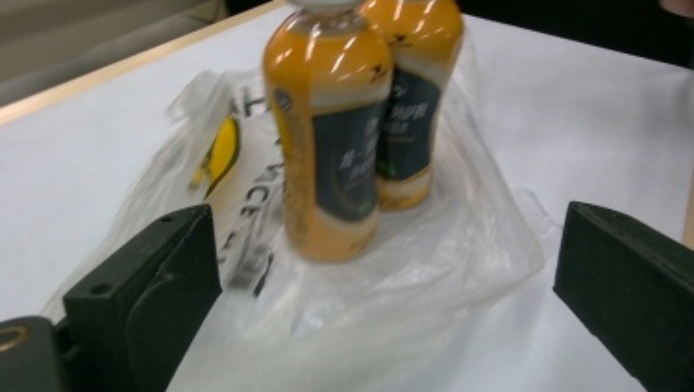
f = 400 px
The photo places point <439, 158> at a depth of thirty-two centimetres.
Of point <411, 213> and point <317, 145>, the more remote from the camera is point <411, 213>.
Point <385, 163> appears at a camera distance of twenty-six centimetres.
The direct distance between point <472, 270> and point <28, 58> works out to one hundred sixty-four centimetres.
